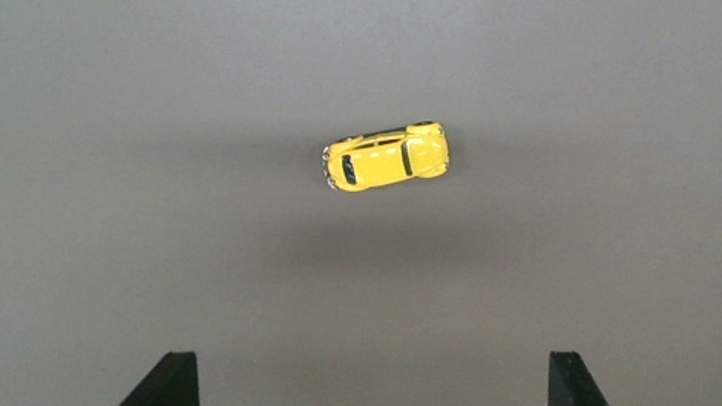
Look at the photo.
Does the TCP fall short of the yellow beetle car at (x=385, y=157) after 20 centimeters along its heading?
A: No
B: Yes
-> B
